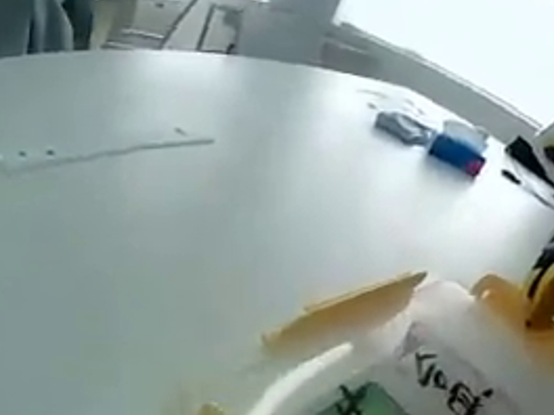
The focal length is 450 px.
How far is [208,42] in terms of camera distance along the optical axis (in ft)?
10.280

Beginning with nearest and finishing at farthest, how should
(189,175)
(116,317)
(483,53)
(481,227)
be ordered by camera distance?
(116,317)
(189,175)
(481,227)
(483,53)

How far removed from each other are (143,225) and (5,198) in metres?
0.155

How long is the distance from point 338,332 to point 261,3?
3.469 m

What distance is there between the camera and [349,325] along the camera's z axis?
18.7cm

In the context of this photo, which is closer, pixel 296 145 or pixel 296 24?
pixel 296 145

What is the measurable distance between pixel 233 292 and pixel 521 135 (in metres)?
2.211

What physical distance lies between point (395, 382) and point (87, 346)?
0.203m

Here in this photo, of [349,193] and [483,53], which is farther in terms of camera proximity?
[483,53]

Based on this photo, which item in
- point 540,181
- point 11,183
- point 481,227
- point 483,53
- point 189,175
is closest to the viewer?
point 11,183

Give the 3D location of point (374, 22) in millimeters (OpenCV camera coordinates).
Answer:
(561, -1252, 2693)

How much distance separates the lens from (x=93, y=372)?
249mm

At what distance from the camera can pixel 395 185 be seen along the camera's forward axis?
704 mm

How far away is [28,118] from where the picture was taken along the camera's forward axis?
0.569 m

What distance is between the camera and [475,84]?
2274 millimetres

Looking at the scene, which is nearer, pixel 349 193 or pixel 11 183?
pixel 11 183

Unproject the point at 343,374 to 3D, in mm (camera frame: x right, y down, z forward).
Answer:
(26, 65, 164)

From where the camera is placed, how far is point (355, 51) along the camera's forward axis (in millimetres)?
2513

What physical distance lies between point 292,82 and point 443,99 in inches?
58.98

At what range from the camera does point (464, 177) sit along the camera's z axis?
932mm

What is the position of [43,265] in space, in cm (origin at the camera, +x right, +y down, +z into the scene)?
(-19.0, 3.3, 32.3)

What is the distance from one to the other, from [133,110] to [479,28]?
2.229 m

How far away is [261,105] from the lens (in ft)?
2.864
